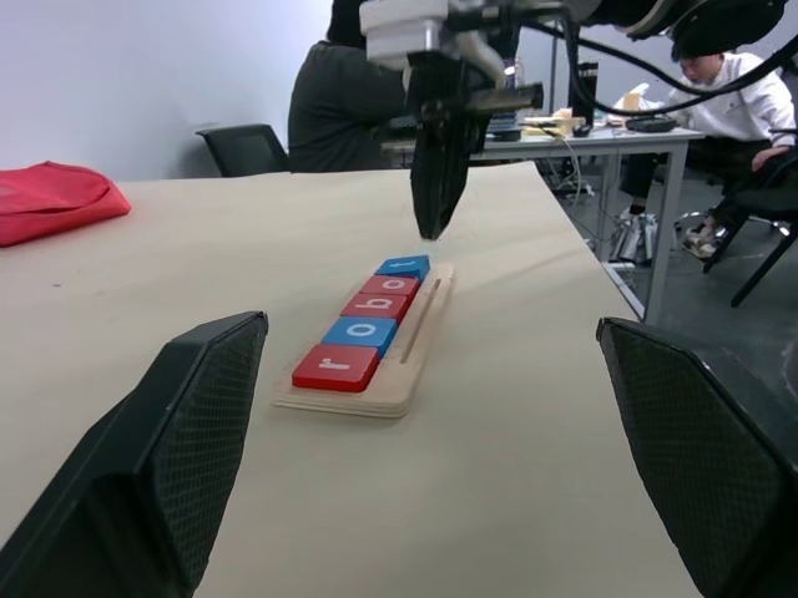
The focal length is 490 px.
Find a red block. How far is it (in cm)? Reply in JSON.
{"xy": [339, 368], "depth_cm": 19.7}
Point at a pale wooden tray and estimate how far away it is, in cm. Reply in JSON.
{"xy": [387, 398], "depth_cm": 18.7}
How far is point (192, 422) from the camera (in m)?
0.065
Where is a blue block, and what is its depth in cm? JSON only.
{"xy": [375, 333], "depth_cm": 22.2}
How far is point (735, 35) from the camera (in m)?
0.284
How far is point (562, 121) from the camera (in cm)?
126.7
